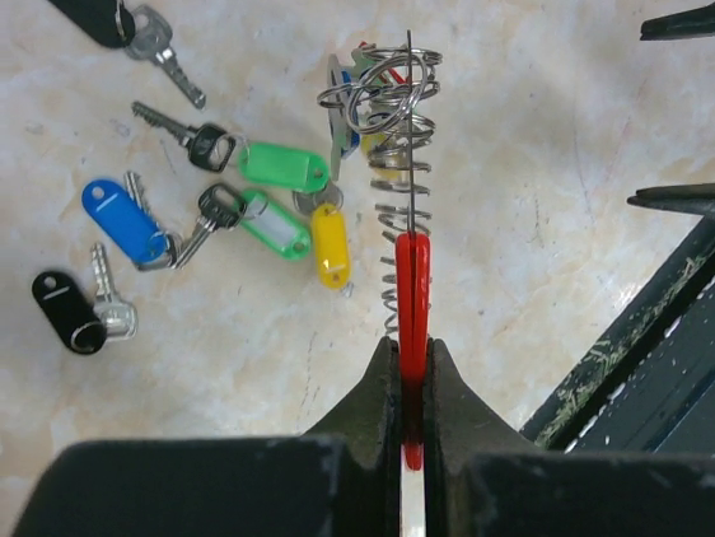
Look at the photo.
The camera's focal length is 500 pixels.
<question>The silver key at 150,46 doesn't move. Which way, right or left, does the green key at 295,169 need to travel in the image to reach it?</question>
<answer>Left.</answer>
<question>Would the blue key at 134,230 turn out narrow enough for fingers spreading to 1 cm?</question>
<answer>Nope.</answer>
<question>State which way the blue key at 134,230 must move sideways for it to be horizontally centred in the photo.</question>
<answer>Right.</answer>
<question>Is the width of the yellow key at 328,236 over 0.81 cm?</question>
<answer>Yep.</answer>
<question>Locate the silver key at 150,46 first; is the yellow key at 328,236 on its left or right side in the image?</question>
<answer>Right.</answer>
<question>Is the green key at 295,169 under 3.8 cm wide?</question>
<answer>Yep.</answer>
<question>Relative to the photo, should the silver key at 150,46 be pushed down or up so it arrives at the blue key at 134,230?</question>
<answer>Down.</answer>
